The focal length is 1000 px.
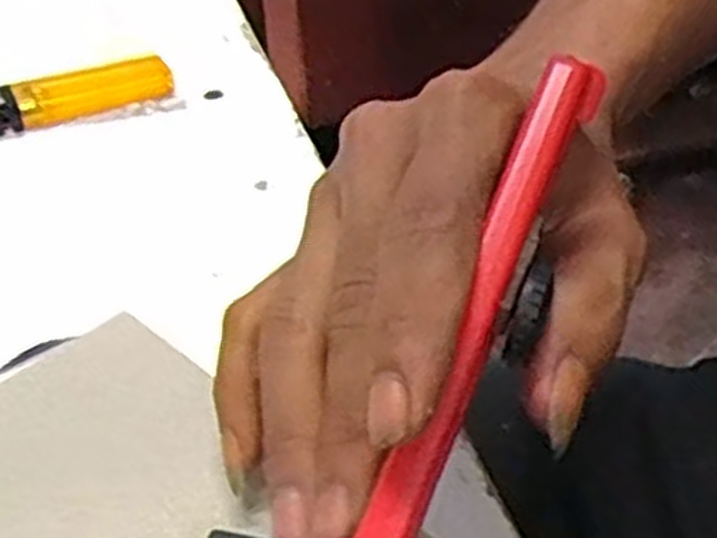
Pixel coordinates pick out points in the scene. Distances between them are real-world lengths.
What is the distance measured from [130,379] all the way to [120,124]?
168 millimetres

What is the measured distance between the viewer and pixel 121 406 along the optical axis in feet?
0.912

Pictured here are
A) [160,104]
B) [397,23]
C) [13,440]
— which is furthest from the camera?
[397,23]

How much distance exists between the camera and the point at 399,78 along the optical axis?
28.06 inches

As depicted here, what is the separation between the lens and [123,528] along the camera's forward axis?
0.245 meters

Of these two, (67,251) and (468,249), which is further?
(67,251)

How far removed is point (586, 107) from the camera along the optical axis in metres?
0.214

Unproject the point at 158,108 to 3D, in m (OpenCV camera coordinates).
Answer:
(-0.085, -0.068, 0.426)

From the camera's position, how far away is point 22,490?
0.841 feet

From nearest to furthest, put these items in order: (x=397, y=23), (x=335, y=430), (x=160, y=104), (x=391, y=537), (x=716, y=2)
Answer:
(x=391, y=537), (x=335, y=430), (x=716, y=2), (x=160, y=104), (x=397, y=23)

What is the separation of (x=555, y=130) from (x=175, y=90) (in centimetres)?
25.5

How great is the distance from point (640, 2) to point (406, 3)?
0.381 meters

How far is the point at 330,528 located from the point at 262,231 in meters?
0.318

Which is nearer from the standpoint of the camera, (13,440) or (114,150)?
(13,440)

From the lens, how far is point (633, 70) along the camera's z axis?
310 mm

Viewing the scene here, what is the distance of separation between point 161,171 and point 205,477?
0.223 meters

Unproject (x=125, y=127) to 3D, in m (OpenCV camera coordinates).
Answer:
(-0.098, -0.060, 0.424)

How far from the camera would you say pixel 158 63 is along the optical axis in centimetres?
43.6

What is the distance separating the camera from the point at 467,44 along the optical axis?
0.694 meters

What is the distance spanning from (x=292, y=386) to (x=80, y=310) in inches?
11.99

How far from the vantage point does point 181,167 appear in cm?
45.3

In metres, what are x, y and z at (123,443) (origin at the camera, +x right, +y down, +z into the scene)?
(-0.063, 0.047, 0.268)

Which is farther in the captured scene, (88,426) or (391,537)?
(88,426)
